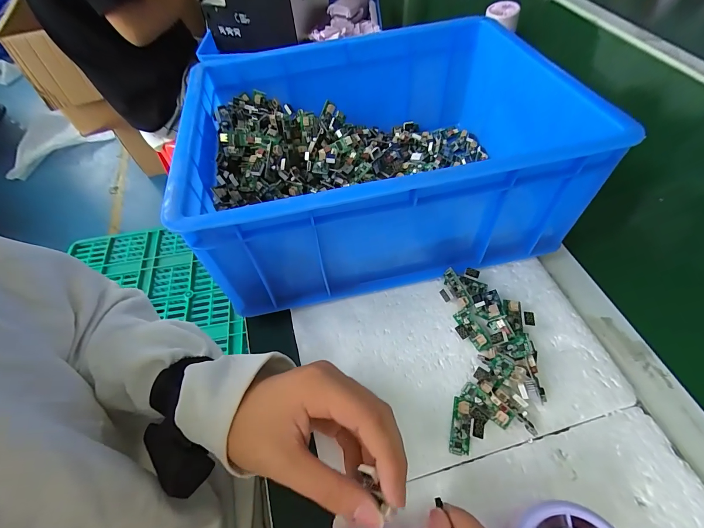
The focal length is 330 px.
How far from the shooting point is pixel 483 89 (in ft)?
1.390

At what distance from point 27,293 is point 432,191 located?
30.7 cm

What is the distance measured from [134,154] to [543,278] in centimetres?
156.2

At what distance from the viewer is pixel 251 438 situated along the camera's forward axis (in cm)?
20.0

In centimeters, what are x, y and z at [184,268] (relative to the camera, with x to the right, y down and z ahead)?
(-40.0, 1.1, 78.0)

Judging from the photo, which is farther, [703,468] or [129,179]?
[129,179]

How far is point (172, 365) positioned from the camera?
0.840 feet

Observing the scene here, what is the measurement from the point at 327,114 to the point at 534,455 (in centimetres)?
37.5

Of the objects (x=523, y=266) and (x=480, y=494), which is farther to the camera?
(x=523, y=266)

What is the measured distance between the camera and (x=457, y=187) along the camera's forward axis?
227 millimetres

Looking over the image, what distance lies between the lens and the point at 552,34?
100.3cm

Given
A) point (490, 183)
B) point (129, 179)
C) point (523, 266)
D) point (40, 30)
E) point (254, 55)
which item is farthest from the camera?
point (129, 179)

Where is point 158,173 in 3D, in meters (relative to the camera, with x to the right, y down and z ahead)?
(-0.831, -0.388, 1.415)

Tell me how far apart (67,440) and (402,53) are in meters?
0.448

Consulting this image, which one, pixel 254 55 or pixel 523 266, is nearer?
pixel 523 266

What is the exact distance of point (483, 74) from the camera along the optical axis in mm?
407

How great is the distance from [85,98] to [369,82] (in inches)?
41.82

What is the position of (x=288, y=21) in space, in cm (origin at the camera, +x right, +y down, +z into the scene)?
(-11.1, -42.7, 58.9)

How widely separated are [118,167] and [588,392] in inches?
75.40

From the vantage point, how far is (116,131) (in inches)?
49.16

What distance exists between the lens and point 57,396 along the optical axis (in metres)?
0.223

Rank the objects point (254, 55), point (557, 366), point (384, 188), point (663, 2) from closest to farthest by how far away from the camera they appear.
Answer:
point (384, 188)
point (557, 366)
point (254, 55)
point (663, 2)

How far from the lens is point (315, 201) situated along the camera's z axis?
213mm
